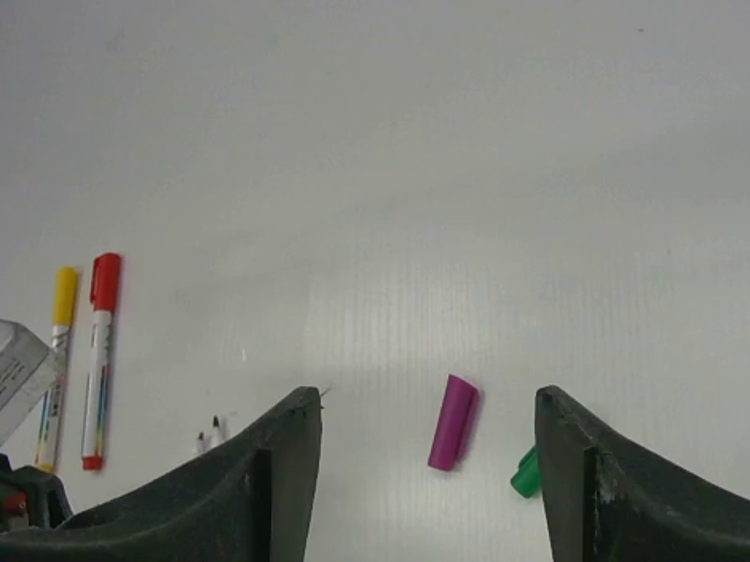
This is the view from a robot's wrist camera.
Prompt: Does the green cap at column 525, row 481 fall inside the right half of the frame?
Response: yes

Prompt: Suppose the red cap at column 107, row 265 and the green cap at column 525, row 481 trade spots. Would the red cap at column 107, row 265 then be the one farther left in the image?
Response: no

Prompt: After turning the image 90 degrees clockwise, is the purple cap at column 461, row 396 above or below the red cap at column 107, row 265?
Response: below

